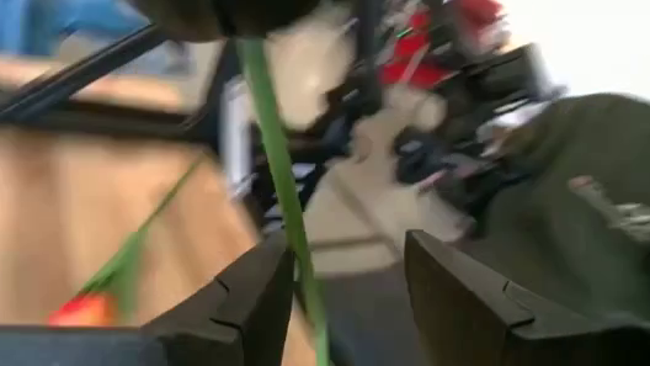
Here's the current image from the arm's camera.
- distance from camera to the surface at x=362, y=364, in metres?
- Its depth is about 0.357 metres.
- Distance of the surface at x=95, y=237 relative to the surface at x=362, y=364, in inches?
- It's about 10.5 inches.
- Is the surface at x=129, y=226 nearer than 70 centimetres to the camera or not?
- Yes.
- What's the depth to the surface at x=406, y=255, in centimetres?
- About 10.5 centimetres.
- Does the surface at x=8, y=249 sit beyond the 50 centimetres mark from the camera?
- No.
